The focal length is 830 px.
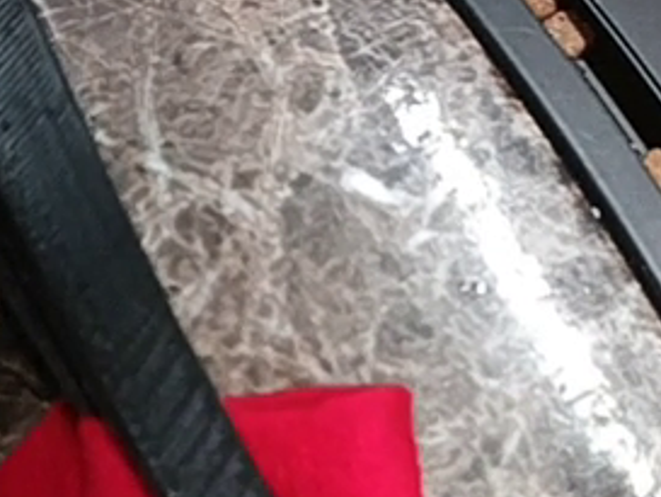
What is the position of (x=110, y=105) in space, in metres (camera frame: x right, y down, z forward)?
(-0.034, -0.022, 0.125)

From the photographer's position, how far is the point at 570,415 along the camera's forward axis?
0.345 ft

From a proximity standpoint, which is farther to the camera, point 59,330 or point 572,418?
point 572,418

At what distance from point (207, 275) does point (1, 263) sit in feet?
0.150

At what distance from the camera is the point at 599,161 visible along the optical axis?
116 mm

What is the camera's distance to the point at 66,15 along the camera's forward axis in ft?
0.431

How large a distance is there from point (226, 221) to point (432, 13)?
46 mm

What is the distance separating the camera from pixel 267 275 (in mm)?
114

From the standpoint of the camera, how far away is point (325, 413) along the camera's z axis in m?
0.084

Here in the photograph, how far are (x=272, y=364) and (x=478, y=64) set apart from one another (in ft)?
0.177

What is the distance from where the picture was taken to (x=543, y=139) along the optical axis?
0.118 meters

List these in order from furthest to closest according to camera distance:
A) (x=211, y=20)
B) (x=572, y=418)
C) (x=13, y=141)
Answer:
(x=211, y=20)
(x=572, y=418)
(x=13, y=141)

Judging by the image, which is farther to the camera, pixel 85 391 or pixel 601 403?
pixel 601 403

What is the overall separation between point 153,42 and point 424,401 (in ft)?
0.228

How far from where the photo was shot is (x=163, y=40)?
0.128m

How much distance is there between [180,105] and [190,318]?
0.110 ft

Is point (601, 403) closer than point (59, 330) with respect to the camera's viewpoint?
No

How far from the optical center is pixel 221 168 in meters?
0.120

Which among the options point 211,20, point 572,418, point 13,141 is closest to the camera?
point 13,141

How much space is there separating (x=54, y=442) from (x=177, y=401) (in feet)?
0.074

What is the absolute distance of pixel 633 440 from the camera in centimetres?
10.4

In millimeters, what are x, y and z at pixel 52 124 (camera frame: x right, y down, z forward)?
(-23, -10, 66)

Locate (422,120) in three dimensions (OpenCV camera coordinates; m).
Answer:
(0.013, -0.019, 0.120)
